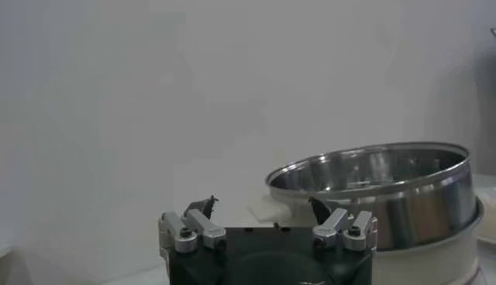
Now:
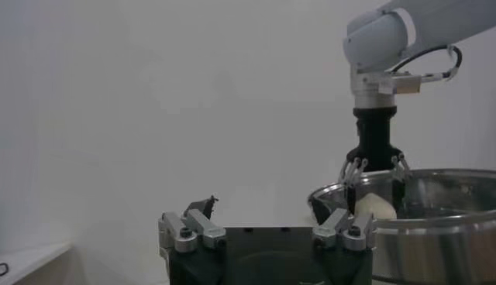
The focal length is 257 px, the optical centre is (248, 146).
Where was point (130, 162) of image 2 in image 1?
[77, 151]
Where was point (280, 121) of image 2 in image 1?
[239, 103]
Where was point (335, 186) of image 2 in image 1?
[294, 165]
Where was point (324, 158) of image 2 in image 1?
[284, 139]
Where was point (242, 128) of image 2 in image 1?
[200, 111]
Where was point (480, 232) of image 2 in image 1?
[420, 196]
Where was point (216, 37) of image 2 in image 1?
[168, 14]
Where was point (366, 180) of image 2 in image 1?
[322, 158]
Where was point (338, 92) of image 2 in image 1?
[296, 73]
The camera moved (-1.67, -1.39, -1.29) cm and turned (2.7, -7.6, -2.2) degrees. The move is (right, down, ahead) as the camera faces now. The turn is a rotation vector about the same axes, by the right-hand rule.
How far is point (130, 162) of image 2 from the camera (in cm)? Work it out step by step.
Same point in image 1: (77, 151)
Lens distortion: small
Without the rotation = (77, 151) rotated by (-2.7, 7.6, 2.2) degrees = (122, 157)
Parallax in x = 122 - 130 = -8 px, too small to triangulate
Depth ~ 67.6 cm
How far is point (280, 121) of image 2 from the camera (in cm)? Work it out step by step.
Same point in image 1: (239, 103)
Lens distortion: small
Without the rotation = (239, 103) rotated by (-2.7, 7.6, 2.2) degrees = (275, 116)
Parallax in x = 275 - 280 = -5 px, too small to triangulate
Depth ~ 70.5 cm
